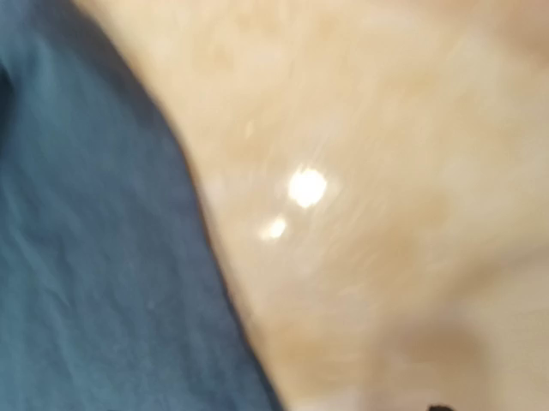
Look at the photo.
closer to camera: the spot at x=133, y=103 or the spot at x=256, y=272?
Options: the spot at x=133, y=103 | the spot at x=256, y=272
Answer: the spot at x=256, y=272
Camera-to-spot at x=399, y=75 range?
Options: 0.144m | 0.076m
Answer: 0.144m
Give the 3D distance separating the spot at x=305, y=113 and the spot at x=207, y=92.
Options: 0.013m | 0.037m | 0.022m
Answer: 0.037m
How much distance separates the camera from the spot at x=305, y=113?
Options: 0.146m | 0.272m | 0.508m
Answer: 0.146m
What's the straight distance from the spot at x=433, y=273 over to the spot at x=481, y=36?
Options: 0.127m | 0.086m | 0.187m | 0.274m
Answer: 0.086m
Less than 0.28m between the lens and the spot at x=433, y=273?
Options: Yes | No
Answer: Yes
